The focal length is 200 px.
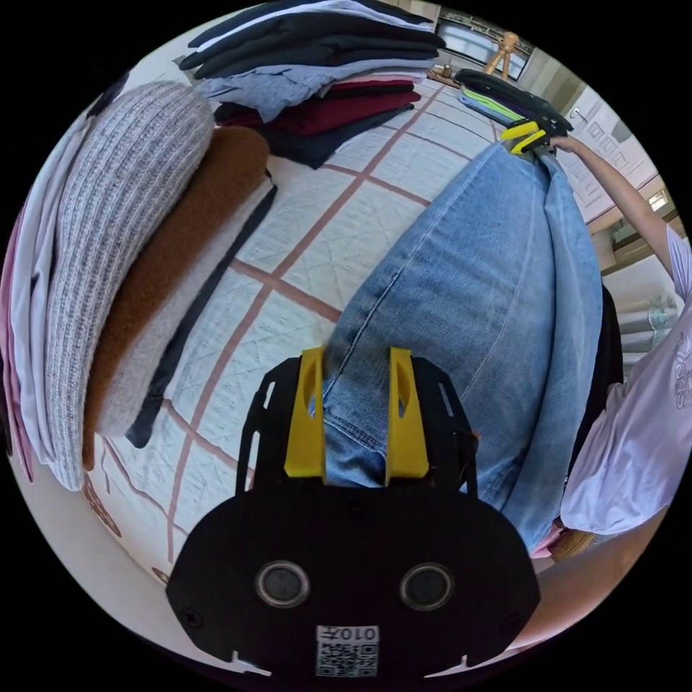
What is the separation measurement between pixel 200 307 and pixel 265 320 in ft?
0.281

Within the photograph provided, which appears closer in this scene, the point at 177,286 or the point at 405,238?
the point at 177,286

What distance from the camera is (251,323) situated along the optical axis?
0.200 m

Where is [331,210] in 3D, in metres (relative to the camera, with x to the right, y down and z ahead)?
(-0.020, -0.177, 0.215)

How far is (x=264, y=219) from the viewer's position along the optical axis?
0.702 feet

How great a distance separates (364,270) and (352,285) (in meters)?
0.021

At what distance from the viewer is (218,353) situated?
197mm

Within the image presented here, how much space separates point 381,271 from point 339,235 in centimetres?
7.0

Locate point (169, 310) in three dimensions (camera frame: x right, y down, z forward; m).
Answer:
(-0.174, -0.041, 0.147)

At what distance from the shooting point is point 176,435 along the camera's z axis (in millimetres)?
189

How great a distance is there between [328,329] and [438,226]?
18.4 cm

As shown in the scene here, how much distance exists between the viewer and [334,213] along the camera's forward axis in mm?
214

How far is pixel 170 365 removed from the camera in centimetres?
18.3

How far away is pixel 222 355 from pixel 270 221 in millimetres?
175

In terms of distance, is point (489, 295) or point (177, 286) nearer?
point (177, 286)

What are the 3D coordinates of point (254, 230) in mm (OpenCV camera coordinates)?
(-118, -153, 210)

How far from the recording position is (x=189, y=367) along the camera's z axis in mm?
197

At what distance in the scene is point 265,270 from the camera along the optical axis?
20.6 centimetres

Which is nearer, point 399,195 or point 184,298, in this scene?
point 184,298

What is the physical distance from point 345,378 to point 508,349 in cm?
18.7

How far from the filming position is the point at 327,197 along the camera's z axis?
0.217 m
